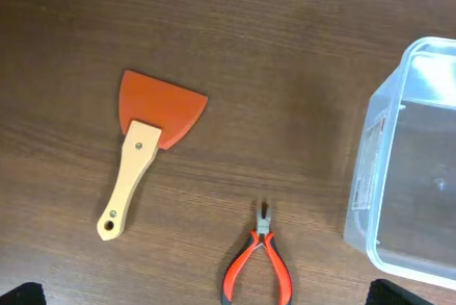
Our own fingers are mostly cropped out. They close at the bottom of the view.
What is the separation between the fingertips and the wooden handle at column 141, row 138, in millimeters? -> 282 mm
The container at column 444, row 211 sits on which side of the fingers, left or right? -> Right
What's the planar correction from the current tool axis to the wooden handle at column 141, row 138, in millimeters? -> Left 71 mm, down 47 mm
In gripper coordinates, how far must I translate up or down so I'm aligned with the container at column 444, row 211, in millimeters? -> Down 107 mm
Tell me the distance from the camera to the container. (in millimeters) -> 341 mm
